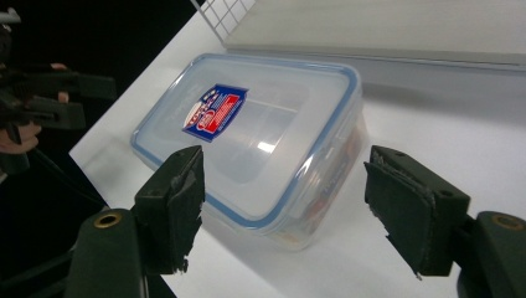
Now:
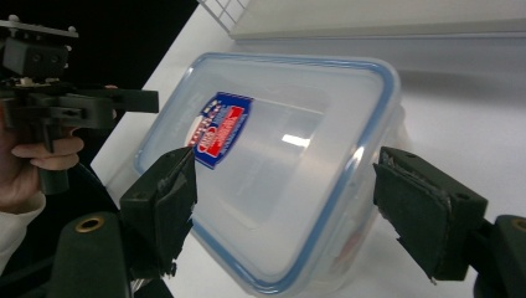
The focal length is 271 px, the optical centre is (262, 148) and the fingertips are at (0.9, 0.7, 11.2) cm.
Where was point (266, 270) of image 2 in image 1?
[250, 212]
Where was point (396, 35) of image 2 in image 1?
[365, 56]
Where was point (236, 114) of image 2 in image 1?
[232, 101]
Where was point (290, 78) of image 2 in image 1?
[278, 76]
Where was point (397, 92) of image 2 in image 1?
[359, 89]
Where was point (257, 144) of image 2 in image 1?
[248, 124]
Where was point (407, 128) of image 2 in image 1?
[367, 124]
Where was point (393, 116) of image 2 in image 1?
[354, 106]
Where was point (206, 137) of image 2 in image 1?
[205, 118]
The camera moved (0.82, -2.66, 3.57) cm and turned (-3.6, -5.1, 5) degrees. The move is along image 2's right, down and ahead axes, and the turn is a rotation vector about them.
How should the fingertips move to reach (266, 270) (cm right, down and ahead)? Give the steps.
In image 1: (250, 212)
Lens distortion: small
With the camera's turn undone = (250, 212) rotated by (3.6, 5.1, -5) degrees = (279, 194)
Parallax in y = 194 - 270 = -76 px
Pixels from centre = 194 - 148 = 46 px
Depth = (focal length × move down - pixels from centre × move ahead) / parallax = (271 × (-2.66) - 46 × 3.57) / (-76) = (-720.86 - 164.22) / (-76) = -885.08 / (-76) = 11.6 cm
Right of the camera = (x - centre x) × depth / focal length = (266 - 262) × 11.6 / 271 = 0.2 cm
Down from the camera = (y - centre y) × depth / focal length = (270 - 148) × 11.6 / 271 = 5.2 cm
From the fingertips = (right, down, depth) - fingertips = (0.2, 5.2, 11.6) - (0.9, 0.7, 11.2) = (-0.7, 4.5, 0.4) cm
If I closed now, would that point be between the fingertips? no
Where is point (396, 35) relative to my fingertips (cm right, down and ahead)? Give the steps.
In image 1: (365, 56)
Lens distortion: small, but the parallax is too slight for a reliable depth
Depth ≈ 20.9 cm
Right of the camera = (x - centre x) × depth / focal length = (396 - 262) × 20.9 / 271 = 10.3 cm
Down from the camera = (y - centre y) × depth / focal length = (35 - 148) × 20.9 / 271 = -8.7 cm
From the fingertips = (right, down, depth) - fingertips = (10.3, -8.7, 20.9) - (0.9, 0.7, 11.2) = (9.4, -9.4, 9.7) cm
If I closed now, would that point be between the fingertips? no
